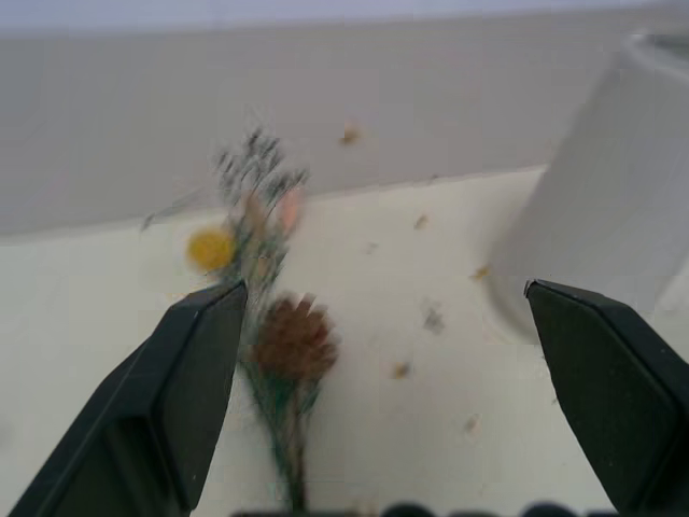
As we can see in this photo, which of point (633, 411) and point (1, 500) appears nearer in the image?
point (633, 411)

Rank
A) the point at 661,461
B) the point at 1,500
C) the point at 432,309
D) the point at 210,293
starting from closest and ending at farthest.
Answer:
the point at 661,461 → the point at 210,293 → the point at 1,500 → the point at 432,309

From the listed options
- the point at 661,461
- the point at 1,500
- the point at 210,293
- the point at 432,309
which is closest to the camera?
the point at 661,461

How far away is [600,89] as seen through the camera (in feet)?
0.565

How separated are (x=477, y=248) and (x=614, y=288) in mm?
105

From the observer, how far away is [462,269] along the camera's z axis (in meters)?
0.268

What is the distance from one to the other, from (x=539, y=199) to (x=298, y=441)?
15.9 cm

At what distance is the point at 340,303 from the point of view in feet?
0.797

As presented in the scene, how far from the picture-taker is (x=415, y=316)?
0.791ft

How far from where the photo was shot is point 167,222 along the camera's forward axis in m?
0.279

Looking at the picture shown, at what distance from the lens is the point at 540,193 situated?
20.3cm

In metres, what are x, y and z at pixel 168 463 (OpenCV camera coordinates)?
(-0.026, 0.031, 0.063)

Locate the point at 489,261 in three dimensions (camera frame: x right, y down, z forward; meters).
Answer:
(0.093, 0.001, 0.273)

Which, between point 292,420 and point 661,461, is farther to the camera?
point 292,420

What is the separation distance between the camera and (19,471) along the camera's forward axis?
6.76 inches

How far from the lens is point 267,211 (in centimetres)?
29.4

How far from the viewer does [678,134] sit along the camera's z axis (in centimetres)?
14.2

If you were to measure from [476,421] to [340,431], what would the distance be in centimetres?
6.4

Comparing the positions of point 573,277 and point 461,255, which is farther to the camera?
point 461,255

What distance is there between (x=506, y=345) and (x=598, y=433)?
0.530ft

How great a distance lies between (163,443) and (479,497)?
6.27 inches

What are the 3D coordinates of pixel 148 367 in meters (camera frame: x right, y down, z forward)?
(-0.030, 0.017, 0.064)

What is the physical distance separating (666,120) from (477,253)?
0.144 meters
